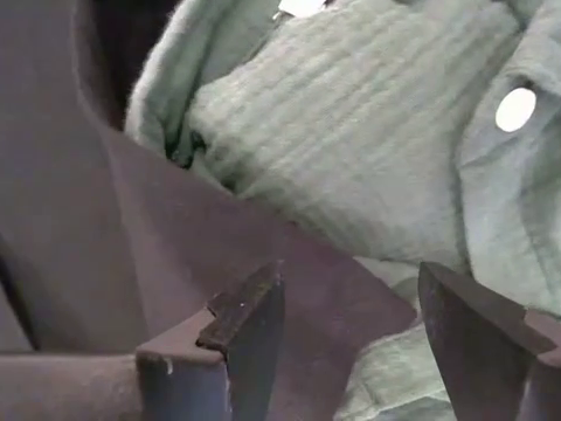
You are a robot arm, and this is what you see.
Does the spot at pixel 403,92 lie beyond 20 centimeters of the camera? nope
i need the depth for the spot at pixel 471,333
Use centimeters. Roughly 7.2 centimeters from the viewpoint.
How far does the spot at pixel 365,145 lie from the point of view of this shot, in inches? About 4.8 inches.
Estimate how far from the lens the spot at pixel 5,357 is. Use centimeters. The depth is 3.8 centimeters.
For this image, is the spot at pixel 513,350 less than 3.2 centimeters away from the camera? nope
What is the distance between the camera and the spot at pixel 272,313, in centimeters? Roughly 8.7 centimeters from the viewpoint.
